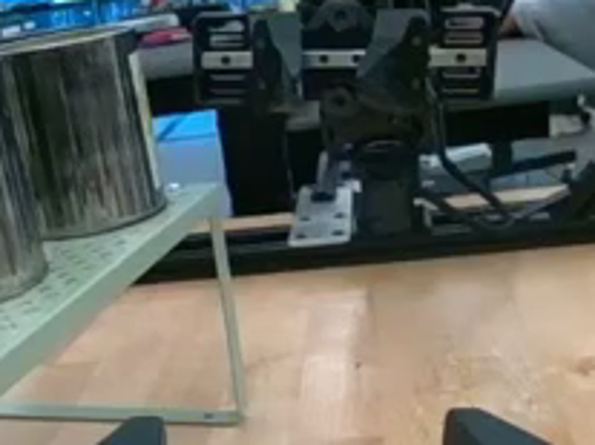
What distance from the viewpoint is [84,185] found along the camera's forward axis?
16.82 inches

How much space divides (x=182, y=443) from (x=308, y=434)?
7.0cm

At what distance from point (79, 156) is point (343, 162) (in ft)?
1.28

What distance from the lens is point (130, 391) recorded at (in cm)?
58.0

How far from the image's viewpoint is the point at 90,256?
15.67 inches

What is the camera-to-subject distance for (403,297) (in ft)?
2.24

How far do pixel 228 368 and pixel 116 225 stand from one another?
19.2 centimetres

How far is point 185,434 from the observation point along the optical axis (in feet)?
1.69

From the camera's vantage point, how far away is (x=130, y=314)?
717 millimetres

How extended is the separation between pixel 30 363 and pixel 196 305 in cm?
39.4

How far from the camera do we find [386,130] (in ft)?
2.43

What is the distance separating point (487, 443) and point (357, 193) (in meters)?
0.69

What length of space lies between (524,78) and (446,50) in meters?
0.59

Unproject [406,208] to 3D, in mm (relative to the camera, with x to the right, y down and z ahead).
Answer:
(86, -10, 768)

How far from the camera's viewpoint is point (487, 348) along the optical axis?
1.899 ft

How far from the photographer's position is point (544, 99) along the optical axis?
1.11m

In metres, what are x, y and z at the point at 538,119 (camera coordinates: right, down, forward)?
(0.280, -0.119, 1.136)

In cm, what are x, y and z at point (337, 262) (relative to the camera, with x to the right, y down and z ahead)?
(3.1, 3.4, 77.1)
